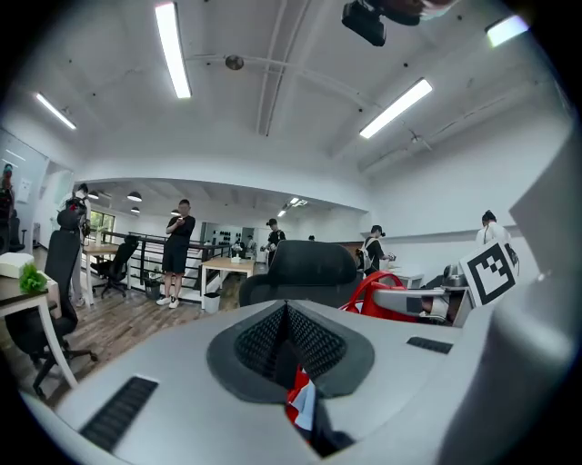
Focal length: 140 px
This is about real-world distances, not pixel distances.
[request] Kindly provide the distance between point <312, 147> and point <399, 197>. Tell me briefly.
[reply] That's roughly 2.26 m.
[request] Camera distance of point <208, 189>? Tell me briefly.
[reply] It's about 4.70 m away.
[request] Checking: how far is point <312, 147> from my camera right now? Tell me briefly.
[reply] The camera is 2.86 m from point <312, 147>.
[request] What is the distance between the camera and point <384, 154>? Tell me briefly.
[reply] That's 2.41 m.
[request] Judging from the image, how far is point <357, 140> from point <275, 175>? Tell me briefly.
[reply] Just about 1.89 m.
